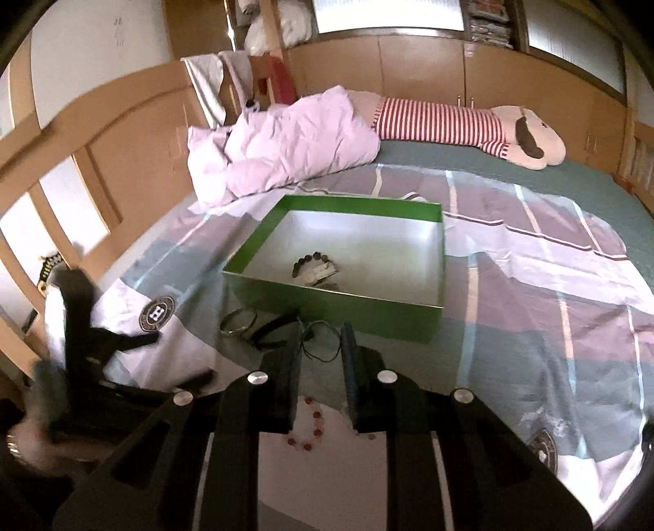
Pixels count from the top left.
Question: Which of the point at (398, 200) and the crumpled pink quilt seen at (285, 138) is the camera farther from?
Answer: the crumpled pink quilt seen at (285, 138)

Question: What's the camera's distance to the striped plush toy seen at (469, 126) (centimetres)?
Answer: ~71.2 centimeters

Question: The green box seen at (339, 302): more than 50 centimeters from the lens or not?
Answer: nope

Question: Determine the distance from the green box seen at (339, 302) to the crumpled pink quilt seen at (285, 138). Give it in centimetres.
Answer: ~51.6 centimeters

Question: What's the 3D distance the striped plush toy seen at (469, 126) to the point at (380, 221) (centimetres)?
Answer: ~69.5 centimeters

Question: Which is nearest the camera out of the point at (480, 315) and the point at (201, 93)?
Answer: the point at (480, 315)

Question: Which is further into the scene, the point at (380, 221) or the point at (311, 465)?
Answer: the point at (380, 221)

